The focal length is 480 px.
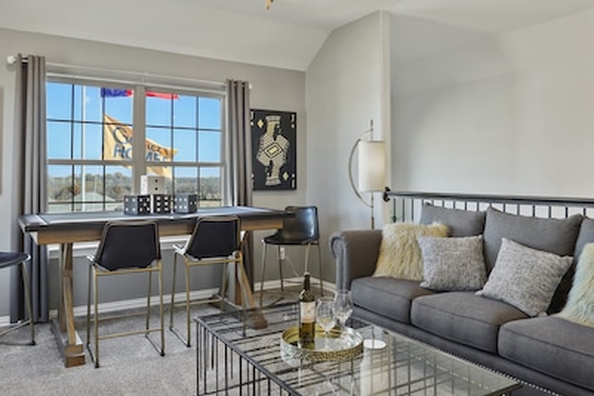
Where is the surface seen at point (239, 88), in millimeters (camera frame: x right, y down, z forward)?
(-604, -1146, 4907)

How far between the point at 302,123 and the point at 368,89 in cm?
113

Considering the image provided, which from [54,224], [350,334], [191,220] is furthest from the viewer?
[191,220]

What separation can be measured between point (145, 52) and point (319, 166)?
7.14ft

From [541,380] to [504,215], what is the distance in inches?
46.7

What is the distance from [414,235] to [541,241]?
858 millimetres

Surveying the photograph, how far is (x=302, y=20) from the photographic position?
15.5 feet

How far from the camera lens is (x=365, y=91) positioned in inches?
183

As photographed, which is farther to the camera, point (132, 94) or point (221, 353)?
point (132, 94)

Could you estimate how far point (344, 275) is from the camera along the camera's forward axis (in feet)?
11.6

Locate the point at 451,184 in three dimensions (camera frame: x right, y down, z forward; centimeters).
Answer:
(196, -18, 614)

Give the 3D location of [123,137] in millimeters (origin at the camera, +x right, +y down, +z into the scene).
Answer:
(-1675, -590, 4531)

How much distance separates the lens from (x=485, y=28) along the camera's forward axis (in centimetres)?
503

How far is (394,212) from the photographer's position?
4.72 metres

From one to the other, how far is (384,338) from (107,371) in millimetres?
1811

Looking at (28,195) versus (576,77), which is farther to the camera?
(576,77)

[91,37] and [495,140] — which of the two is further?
[495,140]

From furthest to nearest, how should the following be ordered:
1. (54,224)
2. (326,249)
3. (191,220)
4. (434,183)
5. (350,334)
1. (434,183)
2. (326,249)
3. (191,220)
4. (54,224)
5. (350,334)

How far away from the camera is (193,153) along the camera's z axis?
4955 millimetres

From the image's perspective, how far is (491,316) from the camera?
2568 mm

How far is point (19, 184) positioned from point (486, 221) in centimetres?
361

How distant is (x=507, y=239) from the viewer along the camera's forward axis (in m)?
3.03

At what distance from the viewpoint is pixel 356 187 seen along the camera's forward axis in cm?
484
